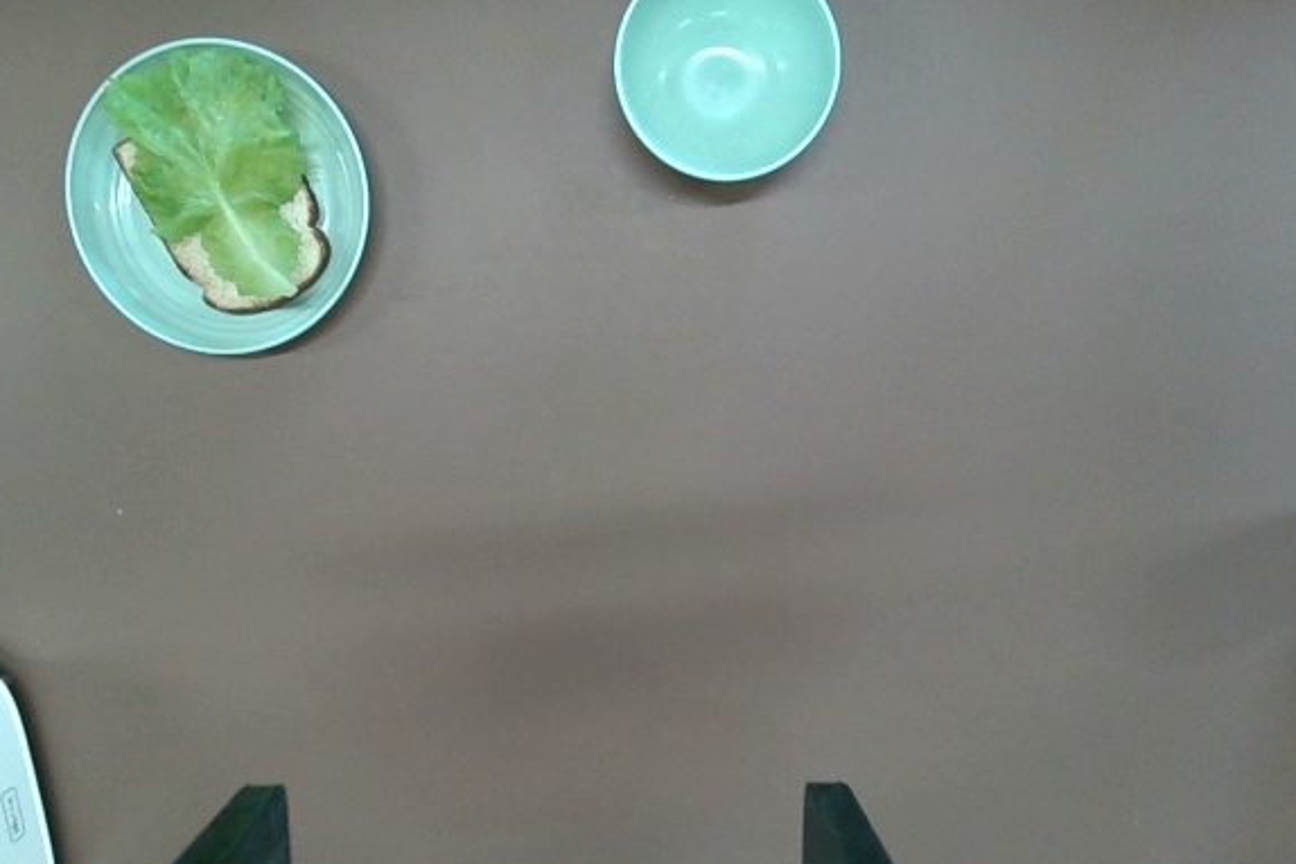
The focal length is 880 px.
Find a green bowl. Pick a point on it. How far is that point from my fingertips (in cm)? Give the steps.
Where the fingertips would meet: pixel (548, 802), depth ≈ 16.4 cm
Green bowl: pixel (728, 46), depth ≈ 55.1 cm
Forward = object depth - fingertip depth = 55.1 - 16.4 = 38.7 cm
Right of the fingertips ≈ 8.9 cm
Down from the fingertips ≈ -33.2 cm
Distance = sqrt(forward^2 + right^2 + down^2) = sqrt(38.7^2 + 8.9^2 + (-33.2)^2) = 51.8 cm
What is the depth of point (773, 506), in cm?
61.2
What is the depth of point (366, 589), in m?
0.63
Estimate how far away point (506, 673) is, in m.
0.64
